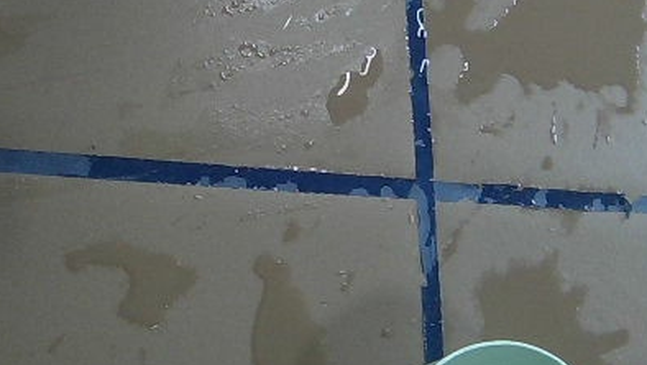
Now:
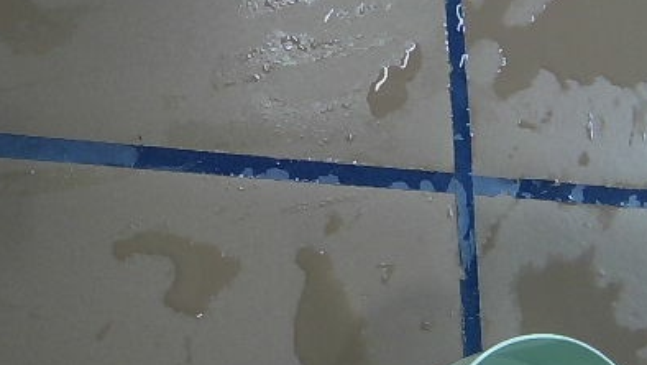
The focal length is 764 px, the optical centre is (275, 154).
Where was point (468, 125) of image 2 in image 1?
[429, 131]
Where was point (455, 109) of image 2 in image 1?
[416, 114]
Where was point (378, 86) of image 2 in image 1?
[338, 92]
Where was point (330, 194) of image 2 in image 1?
[289, 202]
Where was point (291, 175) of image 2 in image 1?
[249, 183]
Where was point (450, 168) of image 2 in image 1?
[411, 174]
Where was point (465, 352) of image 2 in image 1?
[426, 359]
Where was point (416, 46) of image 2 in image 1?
[376, 52]
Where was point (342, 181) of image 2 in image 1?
[301, 189]
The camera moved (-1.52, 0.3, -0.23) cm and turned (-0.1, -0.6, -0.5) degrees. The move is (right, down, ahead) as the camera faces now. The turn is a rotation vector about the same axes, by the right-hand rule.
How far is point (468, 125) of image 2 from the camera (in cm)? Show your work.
Same point in image 1: (429, 131)
Lens distortion: small
Corrected for the turn = (429, 131) rotated by (0.1, 0.6, 0.5) degrees = (438, 131)
Parallax in x = 438 - 468 = -30 px
Pixels from centre = 438 - 275 = 163 px
Depth = (focal length * move right - pixels from centre * move ahead) / parallax = (764 * (-1.52) - 163 * (-0.23)) / (-30) = (-1161.28 - (-37.49)) / (-30) = -1123.79 / (-30) = 37.5 cm
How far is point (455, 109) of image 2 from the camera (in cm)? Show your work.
Same point in image 1: (416, 114)
Lens distortion: small
Corrected for the turn = (416, 114) rotated by (0.1, 0.6, 0.5) degrees = (425, 114)
Parallax in x = 425 - 455 = -30 px
Pixels from centre = 425 - 275 = 150 px
Depth = (focal length * move right - pixels from centre * move ahead) / parallax = (764 * (-1.52) - 150 * (-0.23)) / (-30) = (-1161.28 - (-34.5)) / (-30) = -1126.78 / (-30) = 37.6 cm
